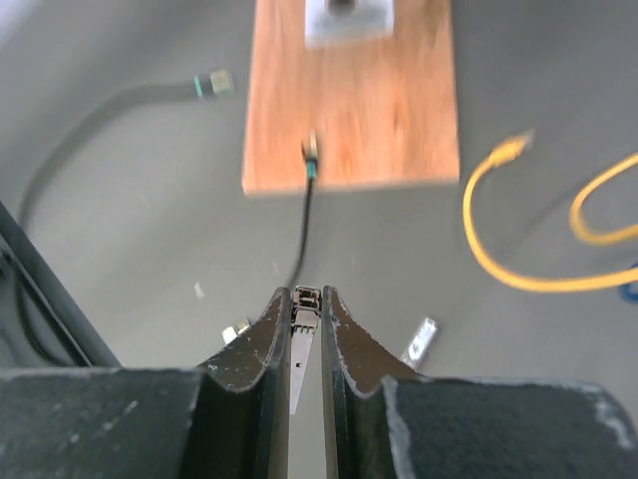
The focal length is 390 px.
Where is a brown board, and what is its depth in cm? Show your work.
Location: (377, 100)
Edges: (249, 96), (455, 96)
Size in pixels = 455 - 249 = 206 px
Physical size ≈ 22.3 cm
Distance from the camera = focal length · physical size / size in pixels = 390 · 22.3 / 206 = 42.2 cm
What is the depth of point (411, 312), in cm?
36.1
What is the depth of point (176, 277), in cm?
42.8
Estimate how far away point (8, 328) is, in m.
0.46
